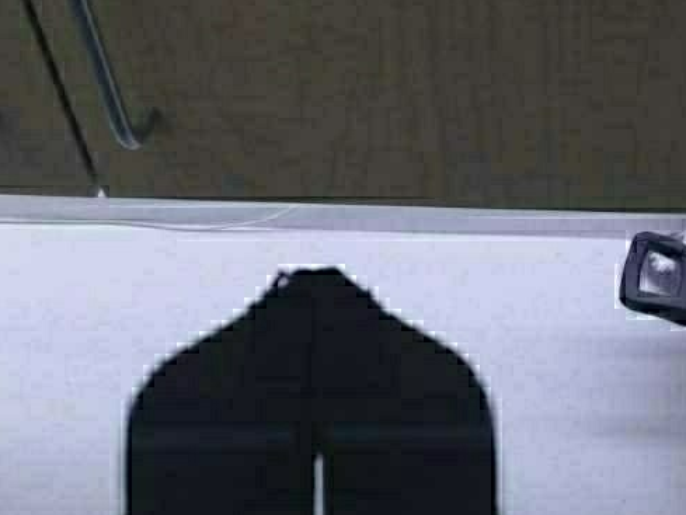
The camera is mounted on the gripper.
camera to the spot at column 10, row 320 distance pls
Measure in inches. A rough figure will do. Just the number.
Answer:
33
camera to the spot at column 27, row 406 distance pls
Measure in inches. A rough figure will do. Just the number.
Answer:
30
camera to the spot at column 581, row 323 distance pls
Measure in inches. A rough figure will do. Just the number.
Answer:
29
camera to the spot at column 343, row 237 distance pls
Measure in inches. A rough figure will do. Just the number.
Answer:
33
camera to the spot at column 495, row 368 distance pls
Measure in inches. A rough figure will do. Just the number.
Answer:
29
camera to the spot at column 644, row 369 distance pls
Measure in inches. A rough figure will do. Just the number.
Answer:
28
